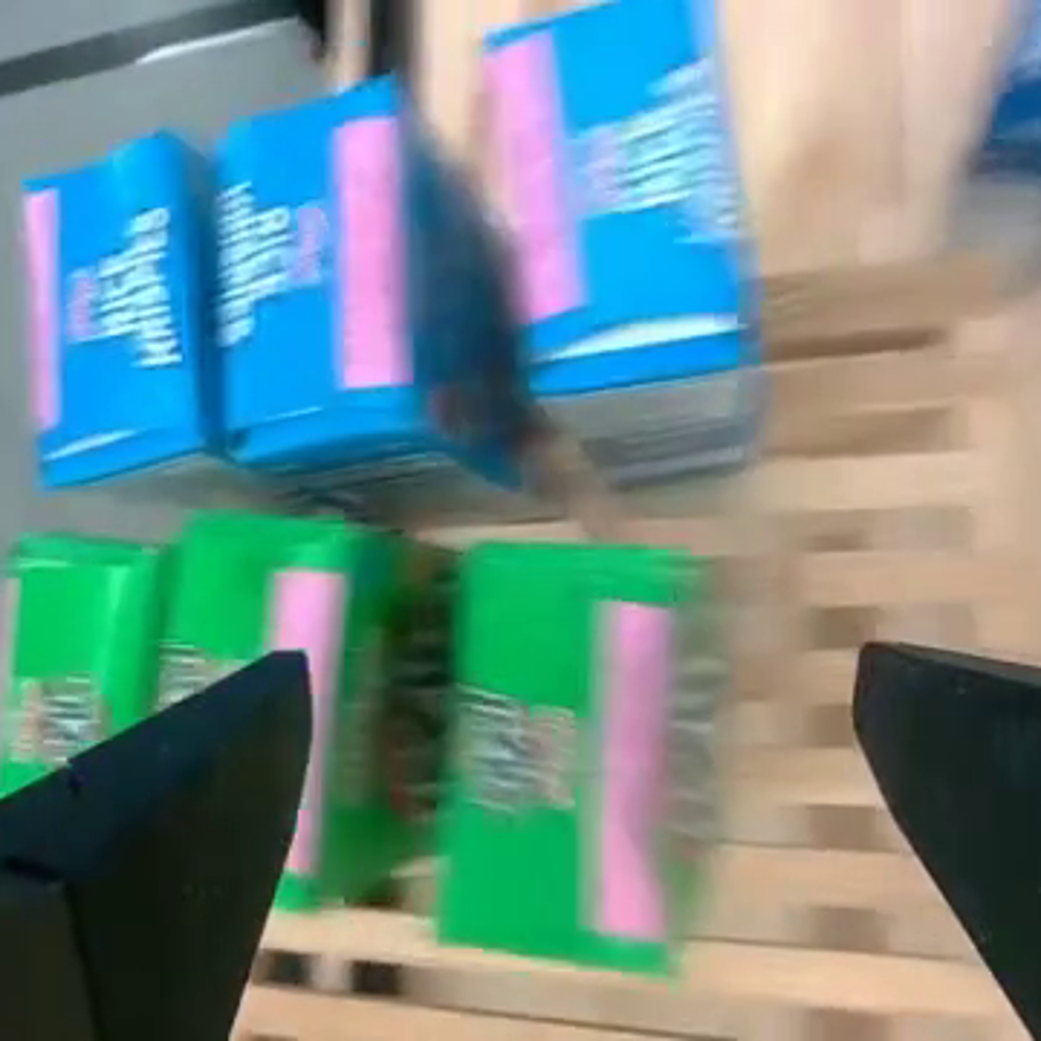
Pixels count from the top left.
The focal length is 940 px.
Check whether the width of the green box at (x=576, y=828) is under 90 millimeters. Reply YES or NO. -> YES
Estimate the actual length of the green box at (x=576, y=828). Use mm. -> 67 millimeters
